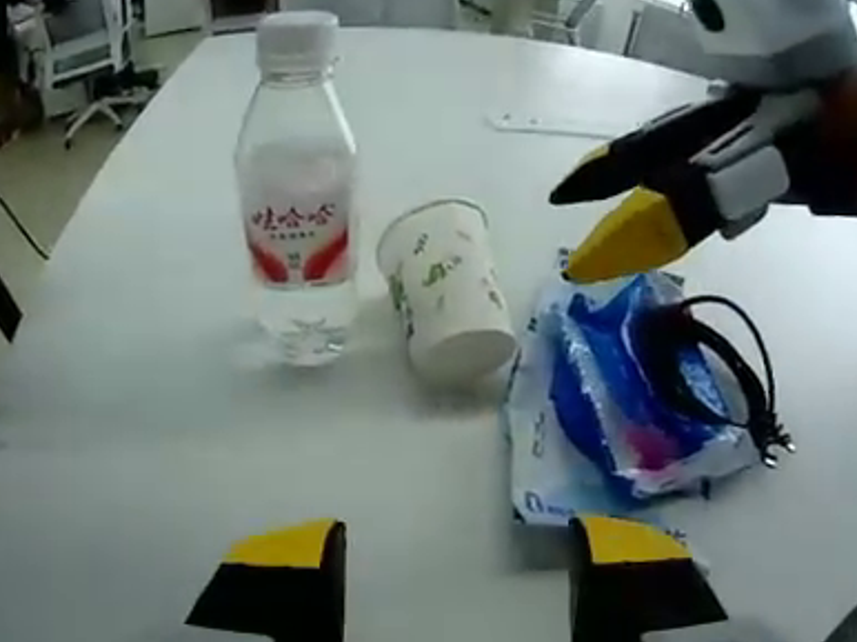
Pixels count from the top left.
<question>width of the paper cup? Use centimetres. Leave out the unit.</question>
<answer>5.2</answer>
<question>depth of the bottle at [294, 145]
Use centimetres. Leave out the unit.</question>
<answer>16.0</answer>
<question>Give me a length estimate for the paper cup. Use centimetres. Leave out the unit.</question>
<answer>9.9</answer>
